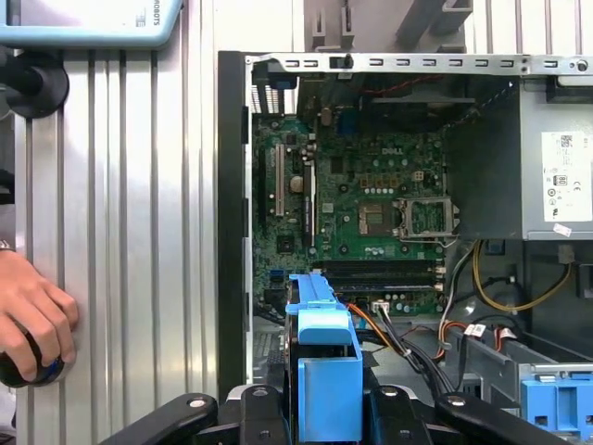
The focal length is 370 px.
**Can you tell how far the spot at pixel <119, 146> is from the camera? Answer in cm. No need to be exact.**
Roughly 47 centimeters.

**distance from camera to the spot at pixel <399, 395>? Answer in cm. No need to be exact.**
It's 11 centimeters away.

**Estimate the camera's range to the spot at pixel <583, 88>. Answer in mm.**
Maybe 308 millimeters.

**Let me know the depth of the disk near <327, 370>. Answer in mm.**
Maybe 117 millimeters.

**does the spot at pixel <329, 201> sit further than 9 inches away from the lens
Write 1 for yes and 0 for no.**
1

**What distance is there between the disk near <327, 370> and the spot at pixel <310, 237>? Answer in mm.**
About 265 millimeters.

